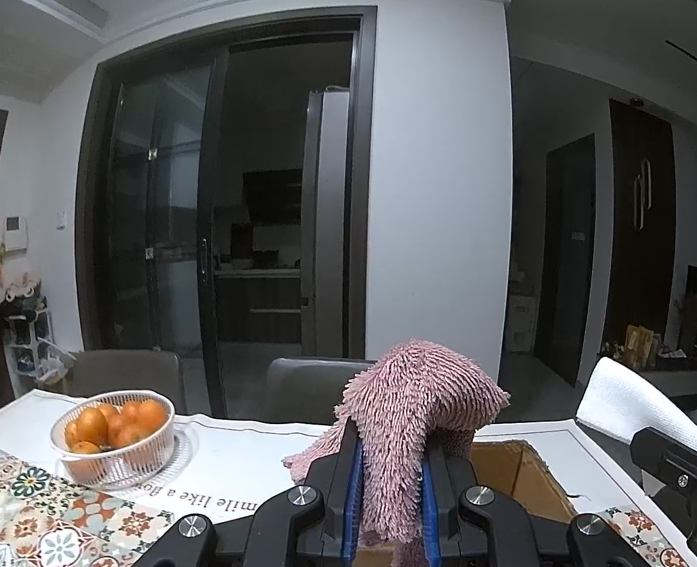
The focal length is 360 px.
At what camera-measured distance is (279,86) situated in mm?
2545

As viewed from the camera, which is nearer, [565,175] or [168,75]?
[168,75]

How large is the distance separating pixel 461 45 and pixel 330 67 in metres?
0.99

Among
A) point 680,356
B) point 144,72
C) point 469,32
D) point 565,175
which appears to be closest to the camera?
point 469,32

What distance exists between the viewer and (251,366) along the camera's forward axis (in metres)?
2.88

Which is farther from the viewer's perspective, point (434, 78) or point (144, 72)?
point (144, 72)

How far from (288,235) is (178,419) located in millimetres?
3108

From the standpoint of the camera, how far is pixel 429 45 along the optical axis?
4.358ft

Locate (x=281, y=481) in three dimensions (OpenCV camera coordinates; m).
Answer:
(-0.112, 0.300, 0.495)

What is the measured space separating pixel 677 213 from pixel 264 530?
323.9 cm

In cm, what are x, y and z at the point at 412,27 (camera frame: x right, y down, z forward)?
(24.2, -116.8, 132.4)

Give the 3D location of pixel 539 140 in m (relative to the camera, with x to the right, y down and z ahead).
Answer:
(1.930, -1.573, 3.232)

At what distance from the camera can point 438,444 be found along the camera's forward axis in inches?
3.40

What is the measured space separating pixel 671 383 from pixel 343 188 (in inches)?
96.51

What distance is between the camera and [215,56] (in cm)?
150.8

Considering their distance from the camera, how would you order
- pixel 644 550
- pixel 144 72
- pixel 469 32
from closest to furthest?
pixel 644 550 → pixel 469 32 → pixel 144 72

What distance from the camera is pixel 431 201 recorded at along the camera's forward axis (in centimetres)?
140.9

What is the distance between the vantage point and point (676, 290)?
6.506 ft

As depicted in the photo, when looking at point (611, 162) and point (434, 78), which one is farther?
point (611, 162)

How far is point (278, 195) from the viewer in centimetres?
359.8

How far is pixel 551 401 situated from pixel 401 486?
2.76 meters

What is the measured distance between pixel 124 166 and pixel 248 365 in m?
1.89

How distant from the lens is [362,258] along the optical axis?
147.2cm
